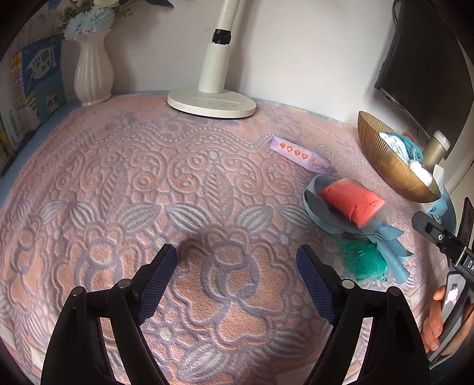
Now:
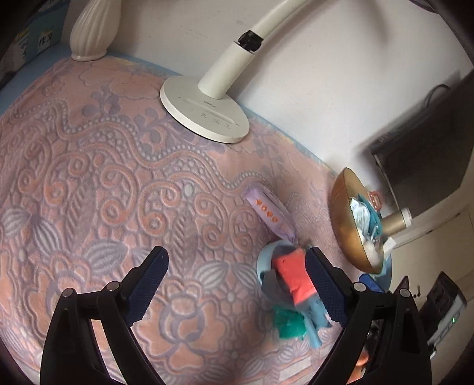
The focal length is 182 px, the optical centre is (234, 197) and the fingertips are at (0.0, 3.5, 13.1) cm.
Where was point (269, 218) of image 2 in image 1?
[298, 156]
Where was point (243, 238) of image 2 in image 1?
[281, 183]
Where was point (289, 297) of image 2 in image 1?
[349, 221]
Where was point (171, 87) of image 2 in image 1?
[175, 94]
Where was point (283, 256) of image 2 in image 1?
[327, 186]
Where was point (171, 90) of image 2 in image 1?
[175, 95]
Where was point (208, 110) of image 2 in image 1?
[212, 100]
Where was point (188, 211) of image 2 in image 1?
[217, 169]
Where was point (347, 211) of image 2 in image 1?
[379, 144]
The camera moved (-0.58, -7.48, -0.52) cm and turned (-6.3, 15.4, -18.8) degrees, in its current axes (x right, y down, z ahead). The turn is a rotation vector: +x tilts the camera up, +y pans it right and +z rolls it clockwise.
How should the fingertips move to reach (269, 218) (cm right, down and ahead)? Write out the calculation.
Match in image 1: (298, 156)
Lens distortion: small
With the camera's turn undone = (298, 156) rotated by (6.3, -15.4, 18.8) degrees = (261, 152)
Shift in y = 152 − 218 = -66 px
Pixels from centre = 152 − 197 = -45 px
Depth = (focal length × move down − pixels from centre × move ahead) / shift = (182 × (-7.48) − (-45) × (-0.52)) / (-66) = (-1361.36 − 23.4) / (-66) = -1384.76 / (-66) = 21.0 cm
Right of the camera = (x − centre x) × depth / focal length = (269 − 234) × 21.0 / 182 = 4.0 cm
Down from the camera = (y − centre y) × depth / focal length = (218 − 197) × 21.0 / 182 = 2.4 cm
Offset = (right, down, depth) − fingertips = (4.0, 2.4, 21.0) − (0.0, 3.5, 13.1) = (4.0, -1.1, 7.9) cm
If I closed now, would that point be between the fingertips? no
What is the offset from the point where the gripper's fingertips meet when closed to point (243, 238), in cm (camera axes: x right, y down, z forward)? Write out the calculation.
Match in image 1: (281, 183)
Lens distortion: small
With the camera's turn undone = (281, 183) rotated by (6.3, -15.4, 18.8) degrees = (237, 171)
Shift in y = 171 − 238 = -67 px
Pixels from centre = 171 − 197 = -26 px
Depth = (focal length × move down − pixels from centre × move ahead) / shift = (182 × (-7.48) − (-26) × (-0.52)) / (-67) = (-1361.36 − 13.52) / (-67) = -1374.88 / (-67) = 20.5 cm
Right of the camera = (x − centre x) × depth / focal length = (243 − 234) × 20.5 / 182 = 1.0 cm
Down from the camera = (y − centre y) × depth / focal length = (238 − 197) × 20.5 / 182 = 4.6 cm
Offset = (right, down, depth) − fingertips = (1.0, 4.6, 20.5) − (0.0, 3.5, 13.1) = (1.0, 1.1, 7.4) cm
If I closed now, would that point be between the fingertips? no
